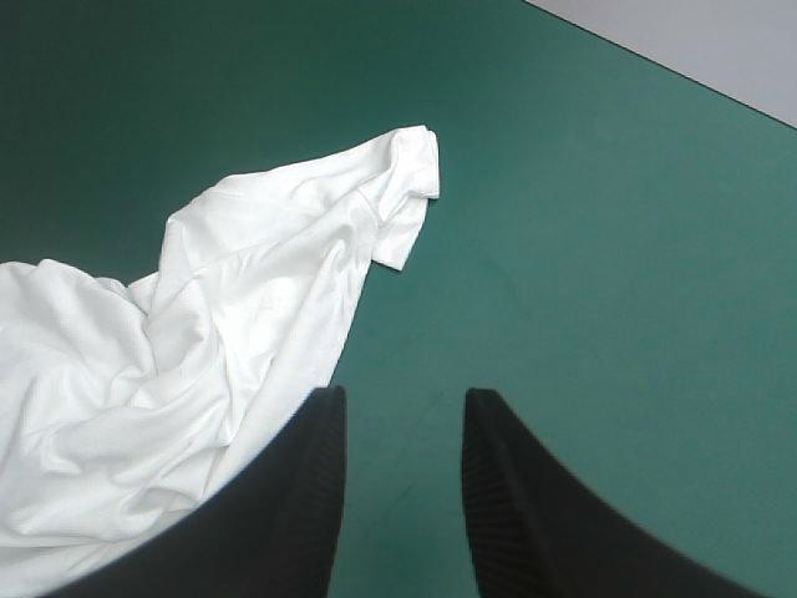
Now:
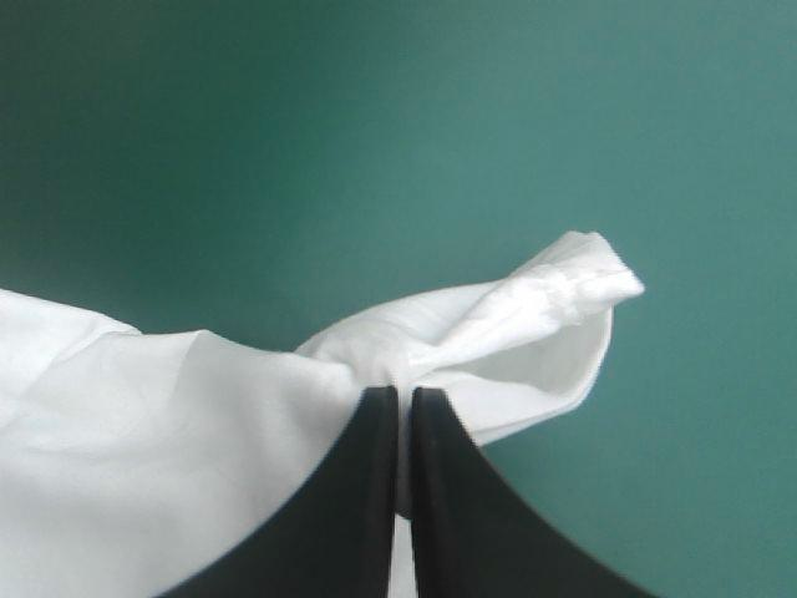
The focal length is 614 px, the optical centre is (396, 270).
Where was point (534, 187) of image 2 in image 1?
[638, 231]
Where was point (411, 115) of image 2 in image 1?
[573, 188]
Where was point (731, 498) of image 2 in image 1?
[737, 395]
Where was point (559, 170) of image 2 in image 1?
[652, 224]
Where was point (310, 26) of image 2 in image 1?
[522, 140]
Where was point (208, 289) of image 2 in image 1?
[465, 259]
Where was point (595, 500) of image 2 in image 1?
[664, 385]
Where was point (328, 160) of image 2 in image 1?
[529, 205]
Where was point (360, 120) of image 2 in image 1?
[546, 188]
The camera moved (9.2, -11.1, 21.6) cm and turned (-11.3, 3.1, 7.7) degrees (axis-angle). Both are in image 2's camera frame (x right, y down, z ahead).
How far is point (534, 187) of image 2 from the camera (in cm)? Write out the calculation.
In image 1: (638, 231)
Lens distortion: small
With the camera's turn undone = (638, 231) rotated by (11.3, -3.1, -7.7) degrees = (593, 78)
Shift in y = 78 − 187 = -109 px
Pixels from centre = 78 − 270 = -192 px
Depth = (focal length × move down − pixels from centre × move ahead) / shift = (614 × (-11.1) − (-192) × 21.6) / (-109) = (-6815.4 − (-4147.2)) / (-109) = -2668.2 / (-109) = 24.5 cm
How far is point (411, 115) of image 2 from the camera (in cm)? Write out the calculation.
In image 1: (573, 188)
Lens distortion: small
With the camera's turn undone = (573, 188) rotated by (11.3, -3.1, -7.7) degrees = (524, 40)
Shift in x = 524 − 411 = 113 px
Pixels from centre = 524 − 396 = 128 px
Depth = (focal length × move right − pixels from centre × move ahead) / shift = (614 × 9.2 − 128 × 21.6) / 113 = (5648.8 − 2764.8) / 113 = 2884 / 113 = 25.5 cm
